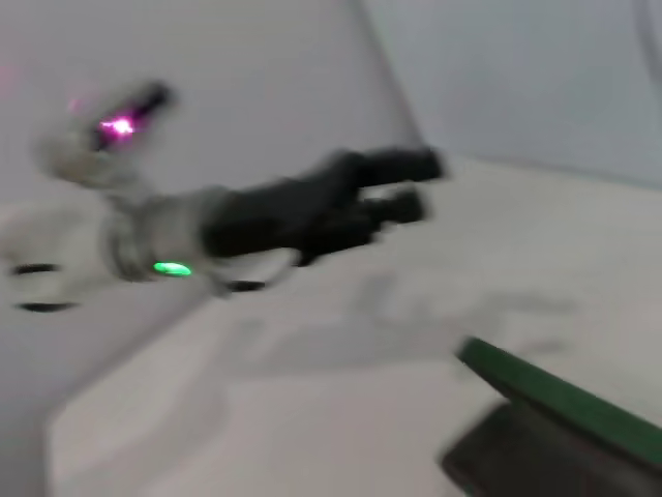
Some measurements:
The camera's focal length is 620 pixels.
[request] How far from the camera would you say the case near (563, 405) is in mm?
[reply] 316
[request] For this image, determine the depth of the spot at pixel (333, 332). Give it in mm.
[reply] 580
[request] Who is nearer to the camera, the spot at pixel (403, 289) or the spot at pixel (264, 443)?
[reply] spot at pixel (264, 443)
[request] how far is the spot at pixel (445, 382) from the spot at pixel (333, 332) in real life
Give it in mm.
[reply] 145
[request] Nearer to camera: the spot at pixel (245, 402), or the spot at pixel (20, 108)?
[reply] spot at pixel (245, 402)
